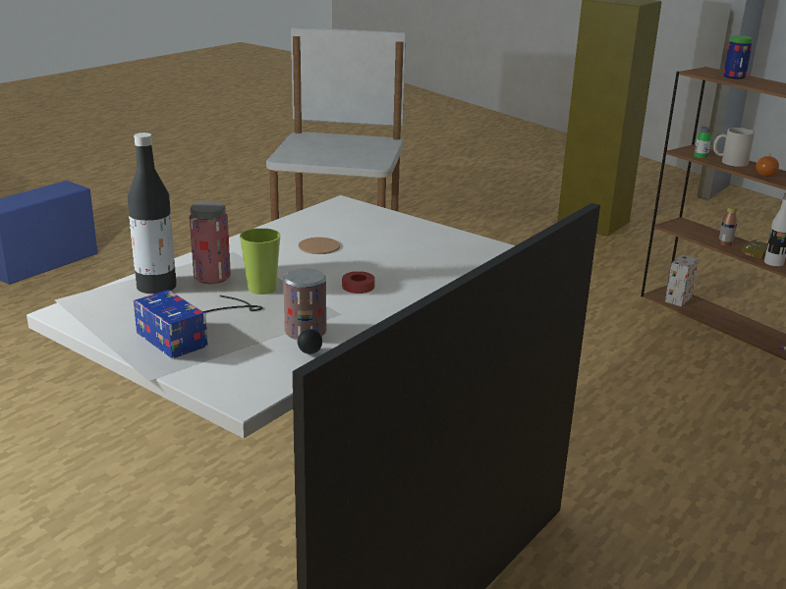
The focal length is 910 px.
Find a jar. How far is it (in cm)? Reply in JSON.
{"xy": [209, 241], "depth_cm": 175.4}
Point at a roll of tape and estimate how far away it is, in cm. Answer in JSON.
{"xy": [358, 282], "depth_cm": 178.0}
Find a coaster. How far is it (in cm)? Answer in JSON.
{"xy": [318, 245], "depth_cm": 198.1}
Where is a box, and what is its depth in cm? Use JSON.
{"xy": [170, 323], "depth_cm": 150.2}
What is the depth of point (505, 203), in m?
4.201
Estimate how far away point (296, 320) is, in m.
1.577
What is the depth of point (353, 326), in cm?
165.2
